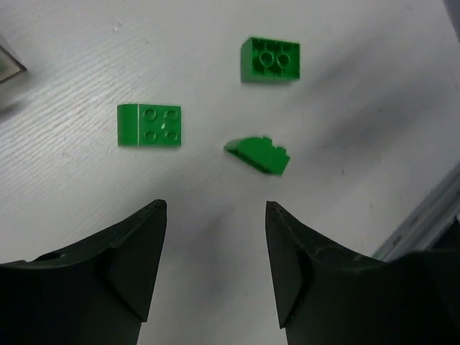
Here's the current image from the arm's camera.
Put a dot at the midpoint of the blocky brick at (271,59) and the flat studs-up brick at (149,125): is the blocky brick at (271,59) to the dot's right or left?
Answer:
right
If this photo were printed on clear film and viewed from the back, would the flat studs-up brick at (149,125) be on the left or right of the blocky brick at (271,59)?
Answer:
right
